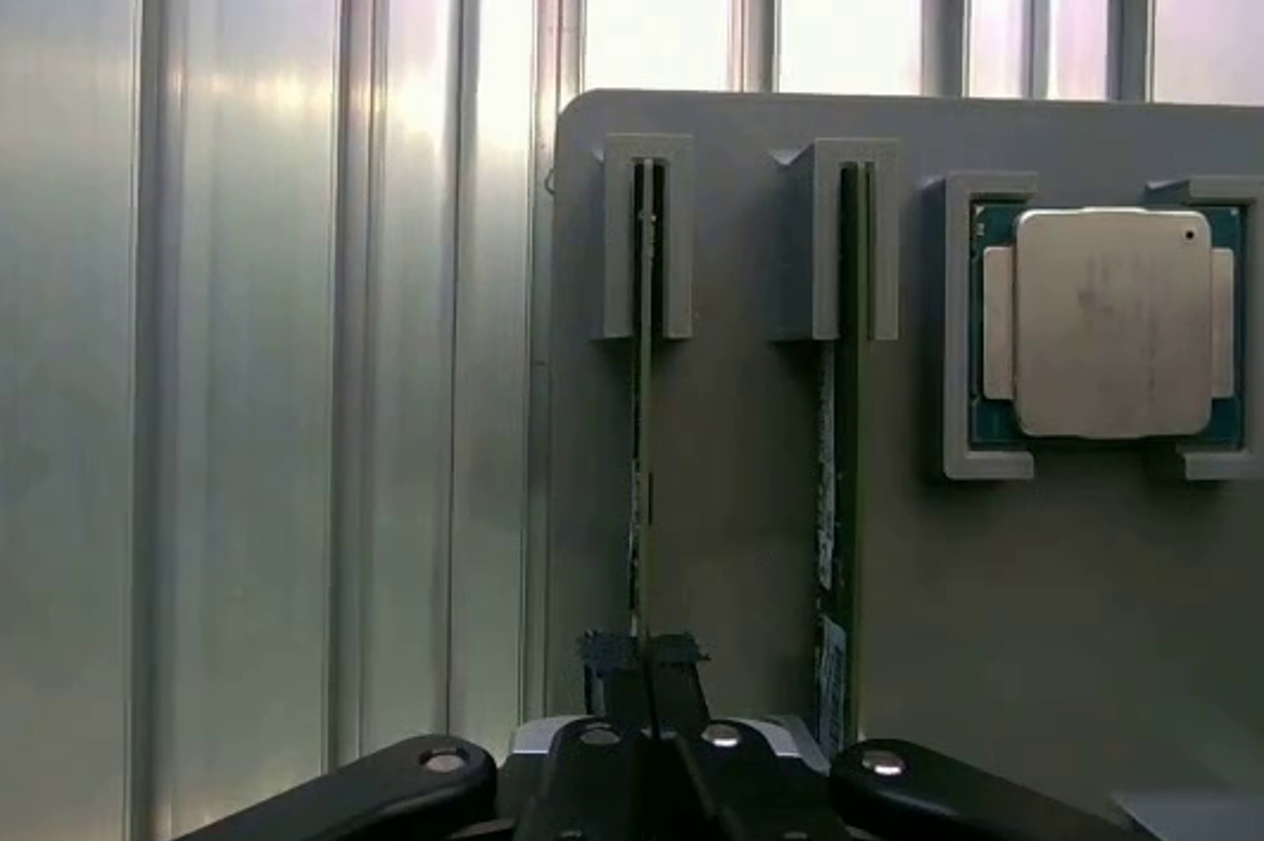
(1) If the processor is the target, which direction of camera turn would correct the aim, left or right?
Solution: right
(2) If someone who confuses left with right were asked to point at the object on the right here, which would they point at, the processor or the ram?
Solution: the ram
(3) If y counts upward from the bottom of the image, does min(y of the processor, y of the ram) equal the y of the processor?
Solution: no
